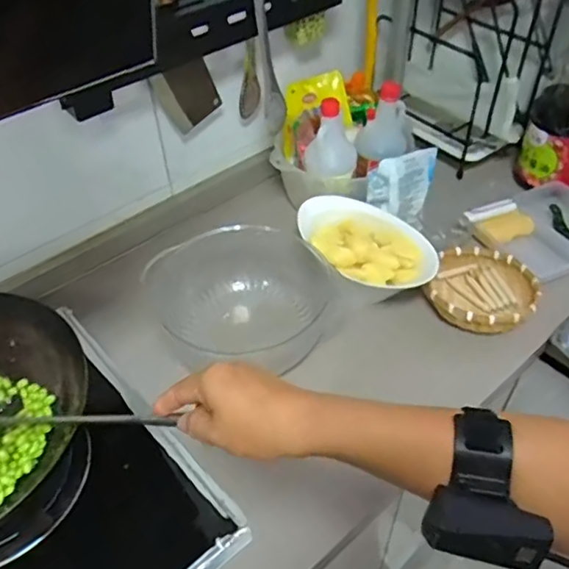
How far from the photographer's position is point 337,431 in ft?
1.212

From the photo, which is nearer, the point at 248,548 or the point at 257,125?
the point at 248,548

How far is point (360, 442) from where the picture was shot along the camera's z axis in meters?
0.363

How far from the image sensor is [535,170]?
3.363ft

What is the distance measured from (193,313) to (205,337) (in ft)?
0.137

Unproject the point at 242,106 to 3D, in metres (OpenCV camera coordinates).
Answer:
(-0.070, -0.301, 0.974)

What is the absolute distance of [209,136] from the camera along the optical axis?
976mm

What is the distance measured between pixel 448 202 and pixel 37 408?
793mm

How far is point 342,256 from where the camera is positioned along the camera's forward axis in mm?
847

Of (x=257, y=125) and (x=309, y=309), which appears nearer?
(x=309, y=309)

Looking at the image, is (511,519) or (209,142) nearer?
(511,519)

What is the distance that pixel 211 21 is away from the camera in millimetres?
818

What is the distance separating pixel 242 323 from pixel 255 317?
2.1 cm

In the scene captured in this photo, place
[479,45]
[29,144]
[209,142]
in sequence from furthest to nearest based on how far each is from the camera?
1. [479,45]
2. [209,142]
3. [29,144]

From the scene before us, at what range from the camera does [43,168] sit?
0.819 meters

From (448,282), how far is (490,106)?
0.360 metres

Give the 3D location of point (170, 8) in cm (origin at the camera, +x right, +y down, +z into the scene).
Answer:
(-15.7, -38.0, 79.0)

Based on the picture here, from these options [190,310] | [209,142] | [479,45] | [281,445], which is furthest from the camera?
[479,45]

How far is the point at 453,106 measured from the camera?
1239mm

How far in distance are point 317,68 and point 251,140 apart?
7.00 inches

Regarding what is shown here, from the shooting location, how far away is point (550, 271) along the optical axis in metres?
0.919

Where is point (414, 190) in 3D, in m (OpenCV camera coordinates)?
(0.207, -0.150, 0.918)

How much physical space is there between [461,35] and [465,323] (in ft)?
2.190
